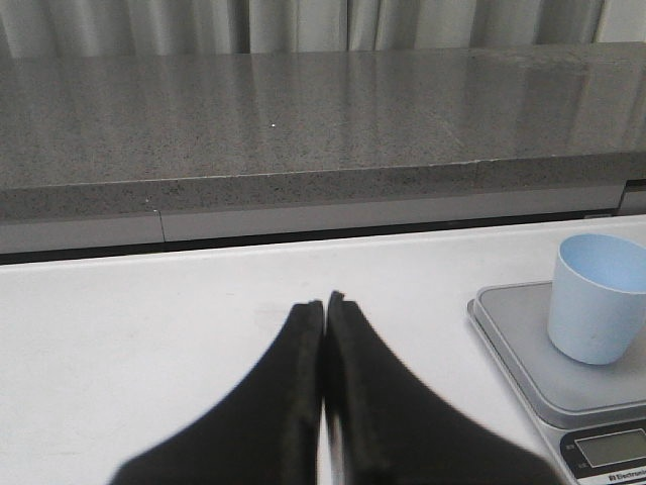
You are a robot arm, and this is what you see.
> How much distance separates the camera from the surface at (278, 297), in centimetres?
51.6
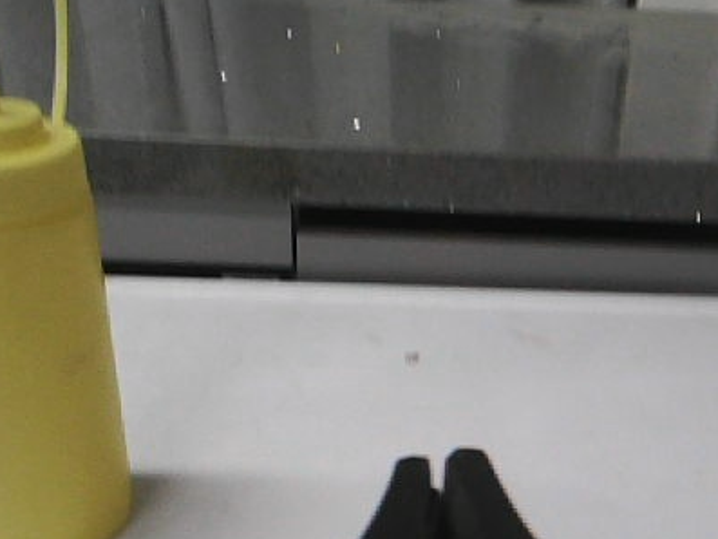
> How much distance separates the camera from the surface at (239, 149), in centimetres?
56.1
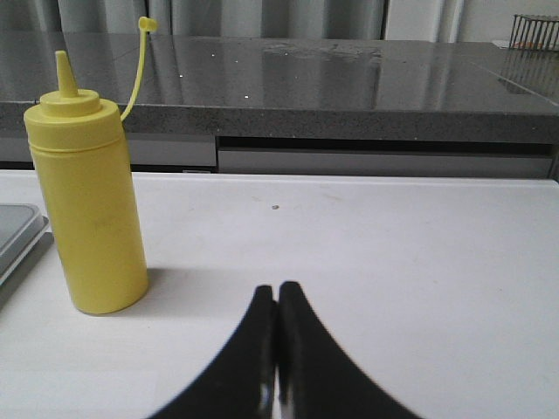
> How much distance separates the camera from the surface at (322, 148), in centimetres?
60.0
